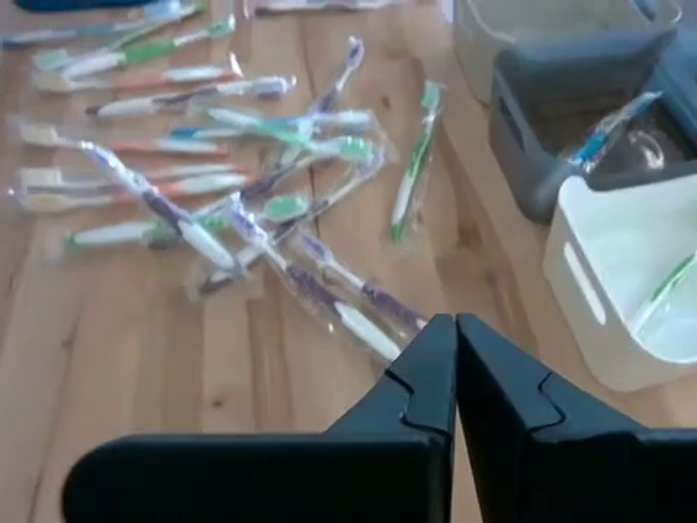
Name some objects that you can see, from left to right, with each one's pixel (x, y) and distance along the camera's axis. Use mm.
1. orange and white toothbrush: [38, 134]; 427 mm
2. orange and white toothbrush: [45, 82]; 466 mm
3. orange and white toothbrush: [57, 179]; 398 mm
4. green and white toothbrush: [109, 60]; 483 mm
5. purple and white toothbrush: [183, 224]; 357 mm
6. purple and white toothbrush: [217, 281]; 354 mm
7. green and white toothbrush: [289, 207]; 381 mm
8. purple and white toothbrush: [305, 285]; 347 mm
9. purple and white toothbrush: [355, 57]; 504 mm
10. green and white toothbrush: [431, 98]; 467 mm

